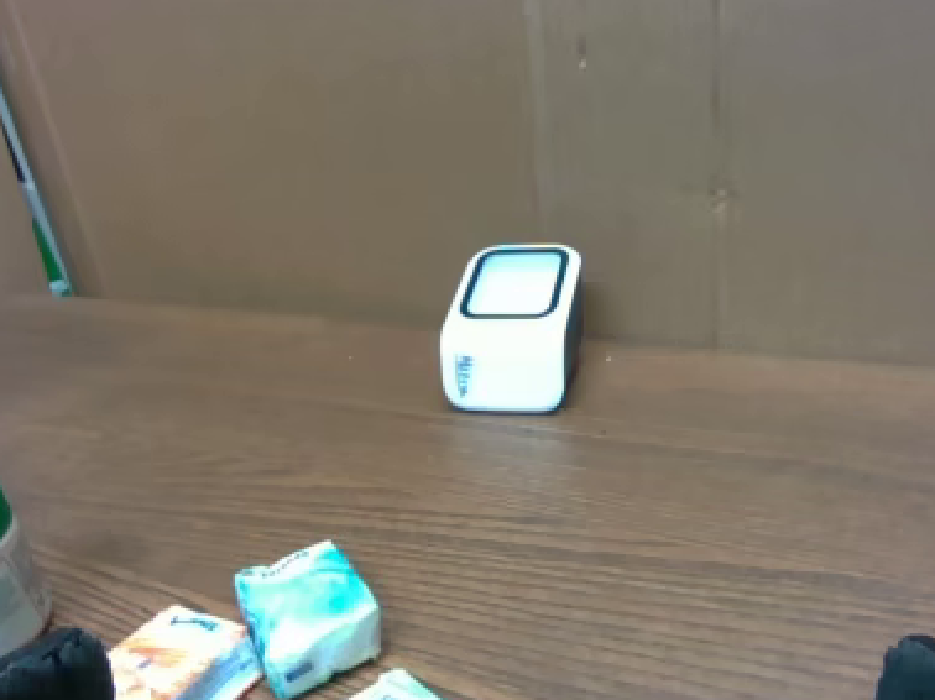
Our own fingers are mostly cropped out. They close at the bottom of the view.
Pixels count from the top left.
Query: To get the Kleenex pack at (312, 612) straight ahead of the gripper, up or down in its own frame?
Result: Down
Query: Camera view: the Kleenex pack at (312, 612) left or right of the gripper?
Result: Left
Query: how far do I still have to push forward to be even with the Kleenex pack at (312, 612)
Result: 20.3 centimeters
